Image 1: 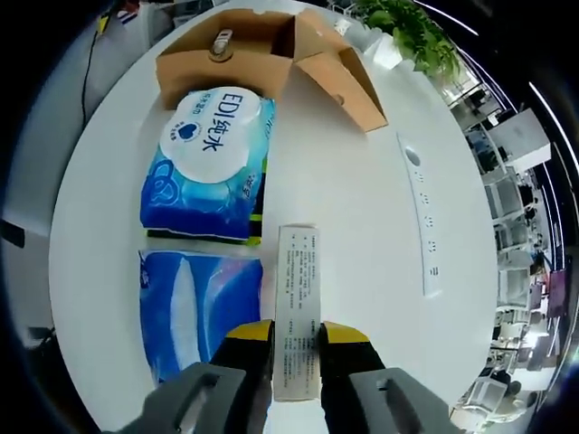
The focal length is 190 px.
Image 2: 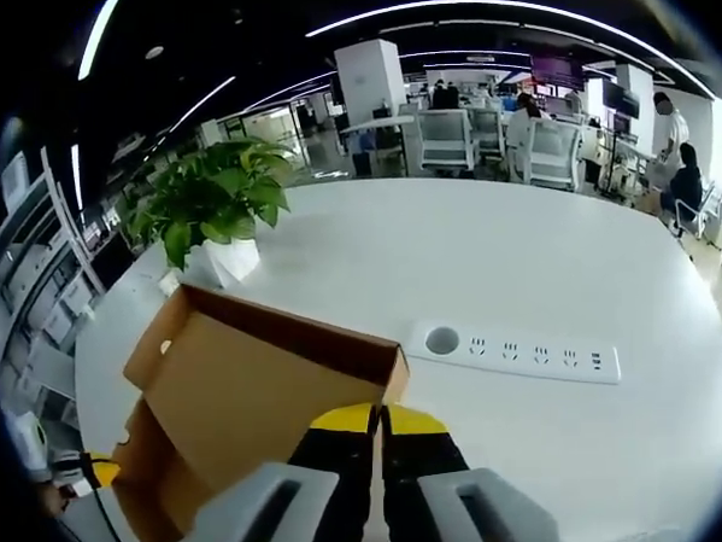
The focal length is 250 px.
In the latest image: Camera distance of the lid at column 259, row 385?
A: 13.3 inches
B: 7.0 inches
B: 7.0 inches
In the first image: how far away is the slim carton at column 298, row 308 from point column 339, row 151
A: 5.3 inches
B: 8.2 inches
B: 8.2 inches
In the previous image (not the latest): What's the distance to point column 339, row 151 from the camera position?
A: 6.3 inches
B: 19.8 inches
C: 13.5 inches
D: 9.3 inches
D: 9.3 inches
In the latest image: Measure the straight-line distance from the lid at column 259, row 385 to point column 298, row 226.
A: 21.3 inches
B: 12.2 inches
A: 21.3 inches
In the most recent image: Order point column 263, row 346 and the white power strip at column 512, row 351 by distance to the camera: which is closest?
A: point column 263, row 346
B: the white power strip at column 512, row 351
A: point column 263, row 346
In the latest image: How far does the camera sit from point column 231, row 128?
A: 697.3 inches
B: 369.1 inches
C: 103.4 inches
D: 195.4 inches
D: 195.4 inches
